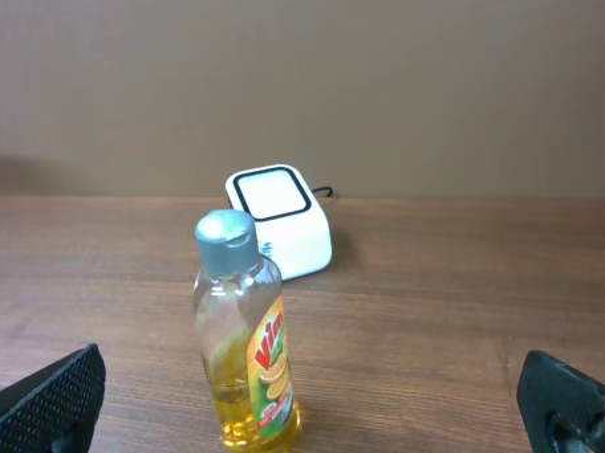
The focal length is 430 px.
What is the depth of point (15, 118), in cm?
68.5
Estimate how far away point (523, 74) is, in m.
0.518
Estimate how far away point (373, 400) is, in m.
0.312
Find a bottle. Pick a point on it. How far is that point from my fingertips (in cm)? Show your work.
Where the fingertips would meet: at (310, 371), depth ≈ 9.5 cm
Bottle: at (240, 322), depth ≈ 22.8 cm
Ahead = object depth − fingertip depth = 22.8 − 9.5 = 13.3 cm
Right of the fingertips ≈ -3.7 cm
Down from the fingertips ≈ 2.3 cm
Distance = √(ahead² + right² + down²) = √(13.3² + (-3.7)² + 2.3²) = 14.0 cm
